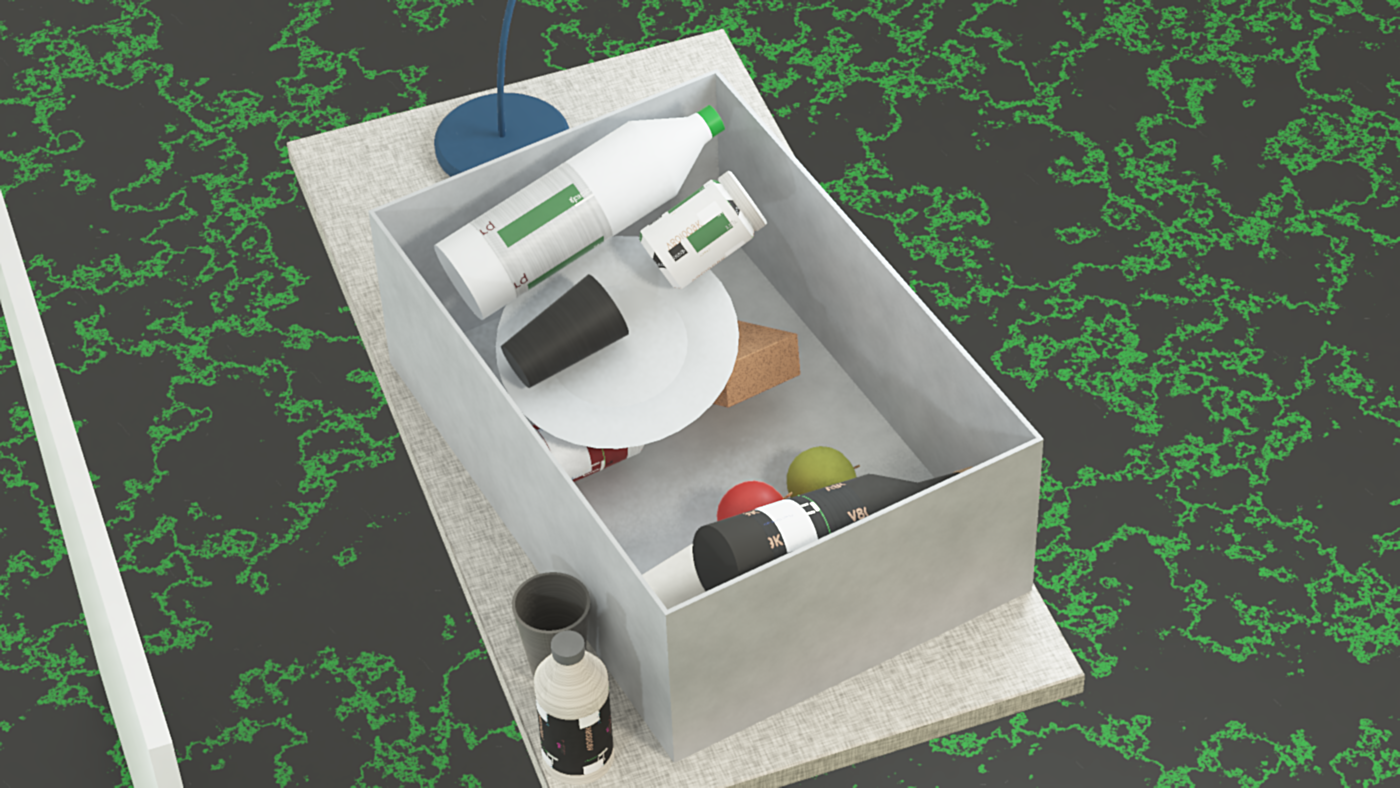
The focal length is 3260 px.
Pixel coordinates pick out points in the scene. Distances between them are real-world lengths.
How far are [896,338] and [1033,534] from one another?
0.250 m

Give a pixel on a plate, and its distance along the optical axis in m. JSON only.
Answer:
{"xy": [637, 367], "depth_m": 3.237}

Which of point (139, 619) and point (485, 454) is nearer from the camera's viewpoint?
point (485, 454)

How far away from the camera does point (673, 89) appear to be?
3.346m

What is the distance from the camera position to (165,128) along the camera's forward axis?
4.847m

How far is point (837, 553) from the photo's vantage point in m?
2.955

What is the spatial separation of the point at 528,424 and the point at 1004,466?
443 mm

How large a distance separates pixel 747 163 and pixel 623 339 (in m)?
0.258

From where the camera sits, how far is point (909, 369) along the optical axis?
3.214 metres

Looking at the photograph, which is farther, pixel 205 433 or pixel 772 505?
pixel 205 433

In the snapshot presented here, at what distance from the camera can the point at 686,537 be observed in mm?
3223

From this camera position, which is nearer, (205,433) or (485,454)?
(485,454)

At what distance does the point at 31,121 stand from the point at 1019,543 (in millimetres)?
2259

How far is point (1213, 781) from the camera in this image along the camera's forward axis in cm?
399.1

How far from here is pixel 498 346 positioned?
127.87 inches

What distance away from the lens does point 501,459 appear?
3161 mm

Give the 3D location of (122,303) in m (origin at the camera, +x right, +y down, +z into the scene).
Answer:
(-0.814, -0.128, 4.602)

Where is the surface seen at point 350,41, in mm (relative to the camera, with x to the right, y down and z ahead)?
(-532, -537, 4968)
